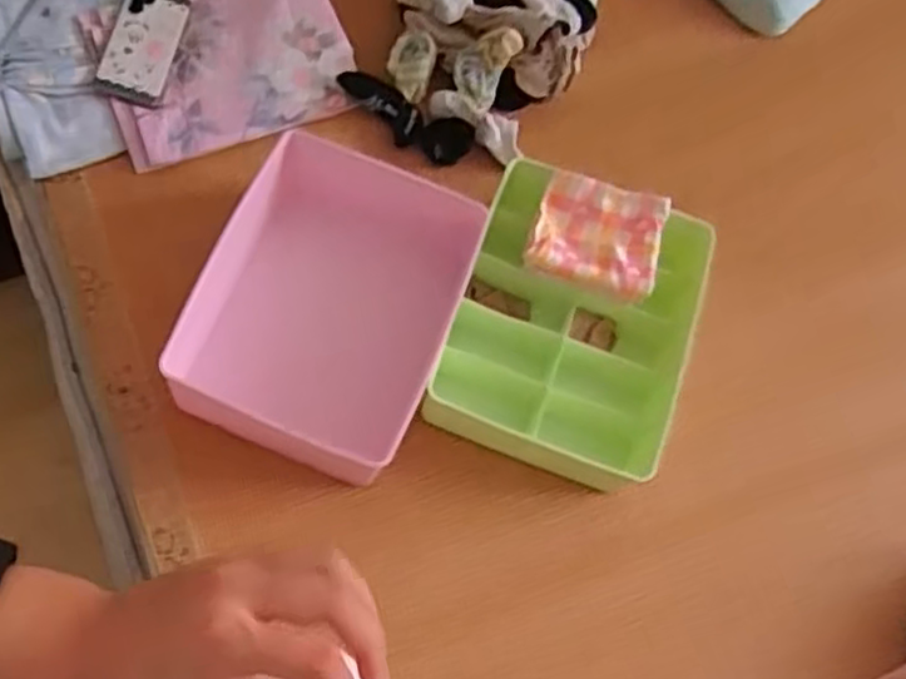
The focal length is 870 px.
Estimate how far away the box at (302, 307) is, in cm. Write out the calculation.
Opposite edges: (390, 163), (262, 446)
Real size ~ 31.8 cm
Size in the image = sqrt((390 - 262)**2 + (446 - 163)**2) = 311 px
Distance from the camera = focal length * real size / size in the image = 870 * 31.8 / 311 = 89.0 cm
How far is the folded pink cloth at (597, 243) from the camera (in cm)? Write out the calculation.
Opposite edges: (534, 219), (660, 254)
Real size ~ 13.6 cm
Size in the image = sqrt((660 - 534)**2 + (254 - 219)**2) = 131 px
Distance from the camera = focal length * real size / size in the image = 870 * 13.6 / 131 = 90.3 cm
